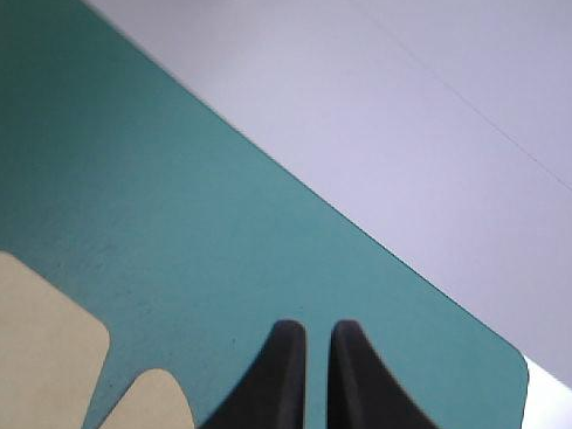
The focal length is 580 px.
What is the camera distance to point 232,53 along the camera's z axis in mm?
564

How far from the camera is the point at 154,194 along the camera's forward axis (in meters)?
0.441

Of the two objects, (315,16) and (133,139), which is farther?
(315,16)

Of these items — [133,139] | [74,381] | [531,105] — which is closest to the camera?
[74,381]

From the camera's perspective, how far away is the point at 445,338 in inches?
20.72

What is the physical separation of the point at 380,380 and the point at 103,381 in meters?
0.318

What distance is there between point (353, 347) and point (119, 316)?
31.6cm

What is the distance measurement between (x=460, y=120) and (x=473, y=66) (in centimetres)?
10.2

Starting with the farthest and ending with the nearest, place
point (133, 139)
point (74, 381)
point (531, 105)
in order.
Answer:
point (531, 105) → point (133, 139) → point (74, 381)

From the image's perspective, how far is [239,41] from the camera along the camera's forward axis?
0.574 meters

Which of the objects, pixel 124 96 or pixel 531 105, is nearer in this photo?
pixel 124 96

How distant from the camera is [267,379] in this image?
0.094 metres

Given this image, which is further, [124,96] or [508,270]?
[508,270]

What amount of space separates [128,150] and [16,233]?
0.101 m

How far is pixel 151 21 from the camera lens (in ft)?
1.751

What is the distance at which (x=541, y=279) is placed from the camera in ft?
2.126

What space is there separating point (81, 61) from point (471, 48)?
0.512m

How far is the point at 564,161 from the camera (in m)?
0.758

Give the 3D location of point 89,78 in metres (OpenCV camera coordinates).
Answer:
(-0.152, -0.105, 0.456)

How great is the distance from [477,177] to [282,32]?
27.7 centimetres

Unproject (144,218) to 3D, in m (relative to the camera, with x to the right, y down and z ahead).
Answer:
(-0.104, 0.003, 0.429)

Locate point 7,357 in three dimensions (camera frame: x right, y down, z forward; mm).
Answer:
(-167, 86, 359)

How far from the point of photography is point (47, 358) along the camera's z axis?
0.366m
